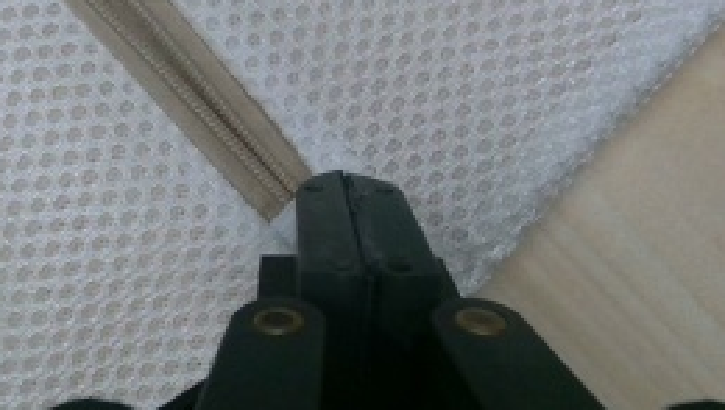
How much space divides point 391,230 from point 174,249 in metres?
0.037

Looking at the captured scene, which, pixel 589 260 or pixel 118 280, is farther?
pixel 589 260

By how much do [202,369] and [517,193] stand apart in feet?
0.207

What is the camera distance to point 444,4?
0.121 m

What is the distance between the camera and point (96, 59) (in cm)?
11.7

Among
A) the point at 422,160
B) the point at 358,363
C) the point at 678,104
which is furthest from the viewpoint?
the point at 678,104

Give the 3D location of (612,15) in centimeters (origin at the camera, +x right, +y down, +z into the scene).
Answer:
(4.7, -3.6, 12.1)

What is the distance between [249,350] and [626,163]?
0.086m

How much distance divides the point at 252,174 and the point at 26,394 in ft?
0.166

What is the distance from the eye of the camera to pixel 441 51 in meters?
0.120

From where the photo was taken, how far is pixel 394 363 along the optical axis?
0.075 meters

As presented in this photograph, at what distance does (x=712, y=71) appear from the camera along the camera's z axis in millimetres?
122

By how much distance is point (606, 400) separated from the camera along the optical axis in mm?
113

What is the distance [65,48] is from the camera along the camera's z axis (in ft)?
0.386

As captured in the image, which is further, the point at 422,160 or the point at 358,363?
the point at 422,160

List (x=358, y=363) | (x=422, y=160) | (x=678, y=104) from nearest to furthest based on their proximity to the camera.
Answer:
(x=358, y=363) → (x=422, y=160) → (x=678, y=104)

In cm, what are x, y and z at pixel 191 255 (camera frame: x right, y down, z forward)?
(-2.8, 0.8, 9.6)

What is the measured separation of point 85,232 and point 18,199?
0.53 inches

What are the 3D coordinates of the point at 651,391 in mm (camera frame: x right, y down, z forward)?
(50, 33, 114)

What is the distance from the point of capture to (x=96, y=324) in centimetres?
9.3

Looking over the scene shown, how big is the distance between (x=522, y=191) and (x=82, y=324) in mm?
80

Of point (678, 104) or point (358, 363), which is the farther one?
point (678, 104)

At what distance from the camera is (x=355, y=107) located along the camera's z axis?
0.336ft
